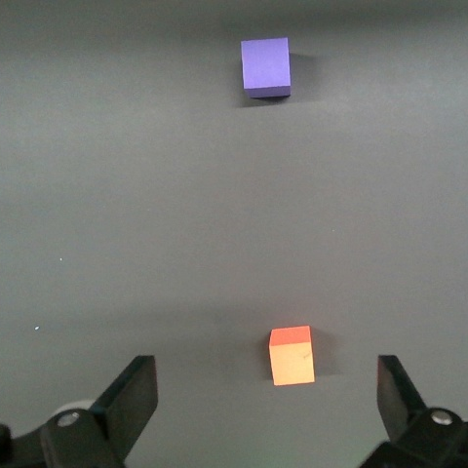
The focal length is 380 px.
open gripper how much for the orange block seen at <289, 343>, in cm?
6.2 cm
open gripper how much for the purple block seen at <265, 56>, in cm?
6.0 cm
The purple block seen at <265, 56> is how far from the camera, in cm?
48.6 cm
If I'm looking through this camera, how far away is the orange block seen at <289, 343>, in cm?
54.7 cm
